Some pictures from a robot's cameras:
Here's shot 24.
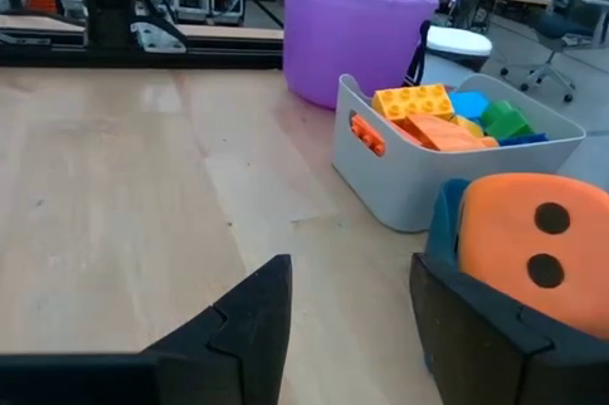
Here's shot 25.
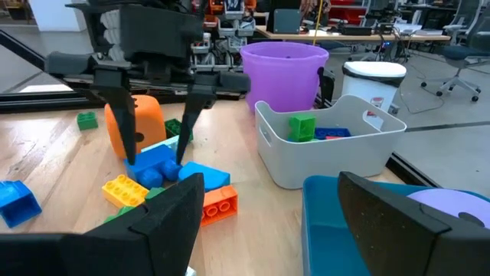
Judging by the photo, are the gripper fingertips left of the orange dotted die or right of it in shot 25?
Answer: right
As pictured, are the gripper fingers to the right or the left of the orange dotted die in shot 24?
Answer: left
